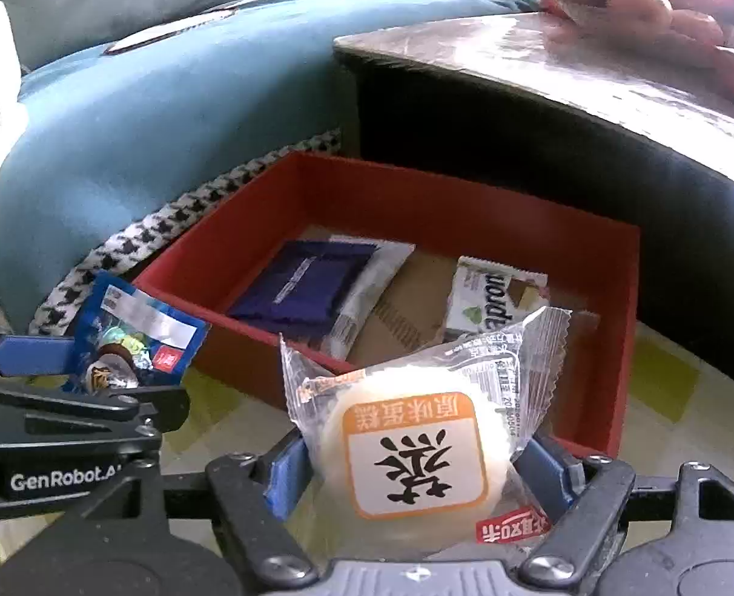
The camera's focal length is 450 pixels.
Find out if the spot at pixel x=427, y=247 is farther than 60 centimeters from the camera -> No
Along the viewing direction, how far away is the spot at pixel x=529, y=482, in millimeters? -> About 96 millimeters
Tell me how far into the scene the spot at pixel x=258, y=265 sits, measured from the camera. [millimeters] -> About 348 millimeters
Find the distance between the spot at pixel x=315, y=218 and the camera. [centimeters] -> About 38.0 centimeters
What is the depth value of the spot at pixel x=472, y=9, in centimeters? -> About 49.6 centimeters
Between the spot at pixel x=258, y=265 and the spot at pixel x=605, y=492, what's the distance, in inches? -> About 12.3 inches
